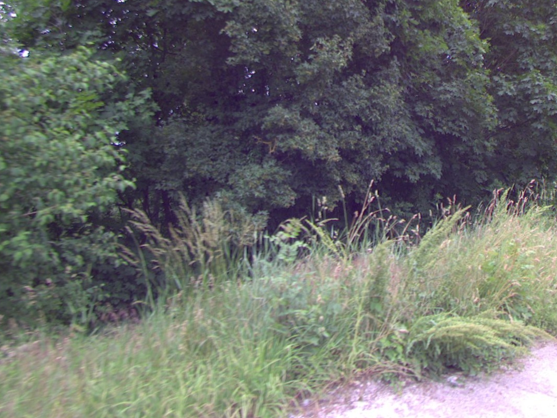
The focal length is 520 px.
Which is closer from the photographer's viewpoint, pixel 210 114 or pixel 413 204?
pixel 210 114

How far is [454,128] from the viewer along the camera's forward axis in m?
10.8

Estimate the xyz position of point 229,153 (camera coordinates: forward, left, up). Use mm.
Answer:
(8003, 749, 821)

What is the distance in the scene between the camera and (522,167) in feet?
38.1

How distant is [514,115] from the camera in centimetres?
1094

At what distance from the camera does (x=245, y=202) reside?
7.33 m

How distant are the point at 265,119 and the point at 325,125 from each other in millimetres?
828

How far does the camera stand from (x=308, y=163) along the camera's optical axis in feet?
24.9

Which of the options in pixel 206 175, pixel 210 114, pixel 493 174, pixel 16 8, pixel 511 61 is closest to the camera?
pixel 16 8

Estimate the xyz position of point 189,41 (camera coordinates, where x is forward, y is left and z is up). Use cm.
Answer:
(684, 118, 215)

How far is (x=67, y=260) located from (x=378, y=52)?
5424mm

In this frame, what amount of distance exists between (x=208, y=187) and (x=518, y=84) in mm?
7384

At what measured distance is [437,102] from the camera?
10.5m

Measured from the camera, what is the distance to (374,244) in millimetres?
10863

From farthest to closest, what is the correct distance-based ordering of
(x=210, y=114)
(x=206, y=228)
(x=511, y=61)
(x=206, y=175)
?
1. (x=511, y=61)
2. (x=210, y=114)
3. (x=206, y=175)
4. (x=206, y=228)

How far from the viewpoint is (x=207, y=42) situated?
6675 mm

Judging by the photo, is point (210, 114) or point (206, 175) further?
point (210, 114)

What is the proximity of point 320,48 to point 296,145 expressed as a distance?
1184 mm

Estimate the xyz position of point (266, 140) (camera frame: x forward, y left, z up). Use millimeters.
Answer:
(6989, 159, 892)

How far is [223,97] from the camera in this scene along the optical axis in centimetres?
839

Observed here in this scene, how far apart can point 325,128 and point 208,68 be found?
1.95 m

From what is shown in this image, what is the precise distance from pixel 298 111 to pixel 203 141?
5.33 feet
